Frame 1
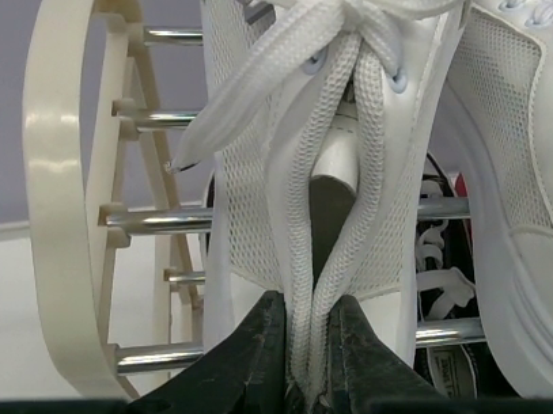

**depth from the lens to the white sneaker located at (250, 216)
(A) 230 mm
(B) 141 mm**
(B) 141 mm

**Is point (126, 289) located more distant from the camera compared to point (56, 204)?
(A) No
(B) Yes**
(B) Yes

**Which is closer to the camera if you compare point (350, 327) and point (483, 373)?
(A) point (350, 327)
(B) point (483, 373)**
(A) point (350, 327)

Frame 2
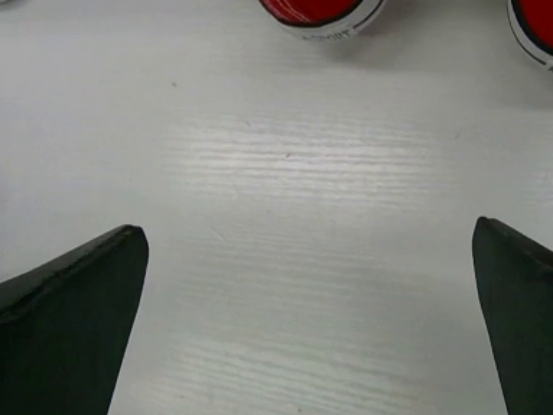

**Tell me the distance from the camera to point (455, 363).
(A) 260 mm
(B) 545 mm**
(A) 260 mm

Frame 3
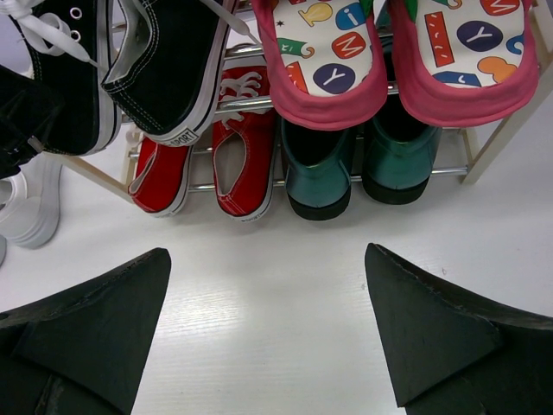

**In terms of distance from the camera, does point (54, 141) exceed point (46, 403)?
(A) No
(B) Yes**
(B) Yes

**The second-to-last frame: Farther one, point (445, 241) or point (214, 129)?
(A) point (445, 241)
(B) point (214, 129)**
(B) point (214, 129)

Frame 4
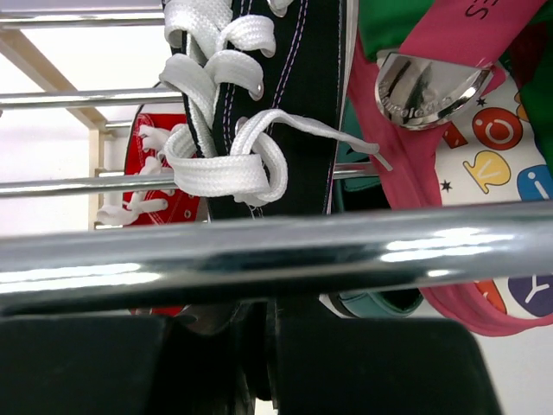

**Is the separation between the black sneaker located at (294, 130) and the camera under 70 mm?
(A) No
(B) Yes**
(A) No

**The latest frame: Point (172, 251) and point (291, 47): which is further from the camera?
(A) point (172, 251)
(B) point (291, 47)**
(B) point (291, 47)

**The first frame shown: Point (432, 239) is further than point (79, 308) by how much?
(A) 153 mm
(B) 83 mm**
(A) 153 mm

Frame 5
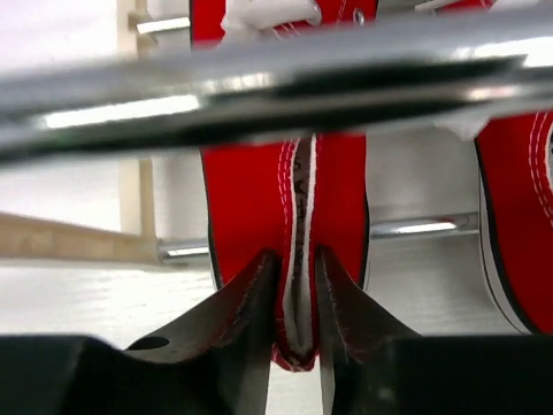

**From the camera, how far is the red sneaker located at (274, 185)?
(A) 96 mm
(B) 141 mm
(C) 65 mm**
(B) 141 mm

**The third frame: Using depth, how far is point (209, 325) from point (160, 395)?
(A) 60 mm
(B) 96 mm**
(B) 96 mm

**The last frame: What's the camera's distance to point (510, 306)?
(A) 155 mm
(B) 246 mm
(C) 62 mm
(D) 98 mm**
(A) 155 mm

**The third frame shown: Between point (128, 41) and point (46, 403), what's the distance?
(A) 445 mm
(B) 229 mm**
(B) 229 mm

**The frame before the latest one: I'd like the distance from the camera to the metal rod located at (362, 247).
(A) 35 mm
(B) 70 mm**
(B) 70 mm

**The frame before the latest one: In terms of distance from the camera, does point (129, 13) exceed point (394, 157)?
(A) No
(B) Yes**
(B) Yes

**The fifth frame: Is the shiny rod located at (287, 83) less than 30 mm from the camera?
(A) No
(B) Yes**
(A) No

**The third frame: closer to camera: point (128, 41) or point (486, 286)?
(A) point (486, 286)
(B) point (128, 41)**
(B) point (128, 41)

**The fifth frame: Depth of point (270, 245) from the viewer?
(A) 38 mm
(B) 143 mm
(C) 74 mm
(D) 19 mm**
(B) 143 mm

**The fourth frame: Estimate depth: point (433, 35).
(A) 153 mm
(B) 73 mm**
(A) 153 mm

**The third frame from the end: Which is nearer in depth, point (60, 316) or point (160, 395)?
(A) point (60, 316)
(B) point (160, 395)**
(A) point (60, 316)

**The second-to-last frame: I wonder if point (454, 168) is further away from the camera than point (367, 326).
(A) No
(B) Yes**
(B) Yes

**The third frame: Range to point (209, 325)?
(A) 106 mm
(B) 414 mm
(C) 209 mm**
(B) 414 mm

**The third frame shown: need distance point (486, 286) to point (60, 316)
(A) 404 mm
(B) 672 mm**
(A) 404 mm

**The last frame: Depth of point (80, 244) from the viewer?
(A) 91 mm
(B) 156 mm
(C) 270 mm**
(B) 156 mm

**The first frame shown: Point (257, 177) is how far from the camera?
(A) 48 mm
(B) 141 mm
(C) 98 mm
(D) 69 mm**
(B) 141 mm

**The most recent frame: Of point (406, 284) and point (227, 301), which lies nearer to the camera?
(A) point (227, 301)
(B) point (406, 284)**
(A) point (227, 301)

